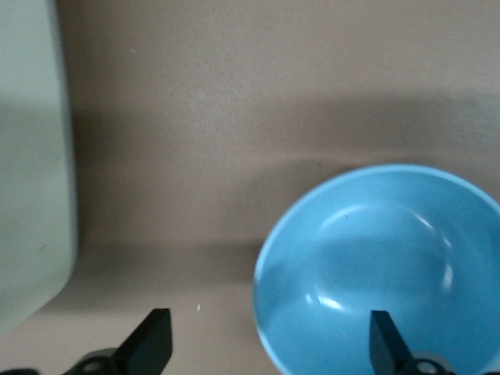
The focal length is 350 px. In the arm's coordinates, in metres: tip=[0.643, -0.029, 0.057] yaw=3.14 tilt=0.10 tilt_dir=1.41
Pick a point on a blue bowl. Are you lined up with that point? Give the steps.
Blue bowl: at (407, 240)
Where the gripper would land: (274, 303)
Error right in the picture ~ 0.078 m
Error up in the picture ~ 0.028 m
Picture right, in the arm's axes = (cos(yaw), sin(yaw)) = (cos(3.14), sin(3.14)) = (-1.000, 0.002)
Picture up, in the arm's axes = (-sin(yaw), cos(yaw)) = (-0.002, -1.000)
Move = error right * picture right + error up * picture up = 0.078 * (-1.000, 0.002) + 0.028 * (-0.002, -1.000) = (-0.078, -0.028) m
New position = tip + move = (0.643, -0.029) + (-0.078, -0.028) = (0.565, -0.057) m
Distance to move = sqrt((-0.078)**2 + (-0.028)**2) = 0.083 m
Lined up (within 0.02 m)? 0.083 >= 0.02, so no
